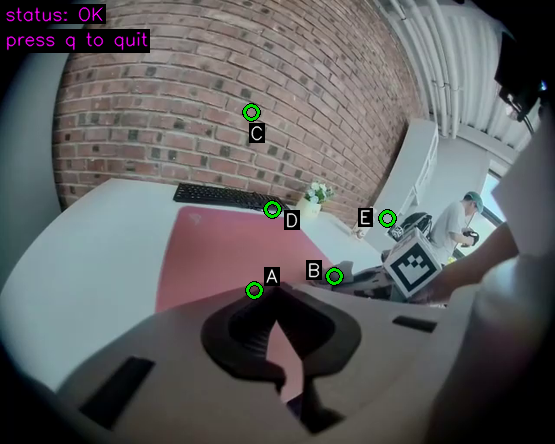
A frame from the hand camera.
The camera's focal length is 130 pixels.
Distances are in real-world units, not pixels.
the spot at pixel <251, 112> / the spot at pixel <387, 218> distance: 51.6 in
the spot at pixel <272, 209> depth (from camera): 20.8 in
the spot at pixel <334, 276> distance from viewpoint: 9.4 in
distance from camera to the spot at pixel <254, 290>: 3.3 in
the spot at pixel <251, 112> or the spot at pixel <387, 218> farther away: the spot at pixel <387, 218>
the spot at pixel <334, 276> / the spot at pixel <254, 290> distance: 8.4 in
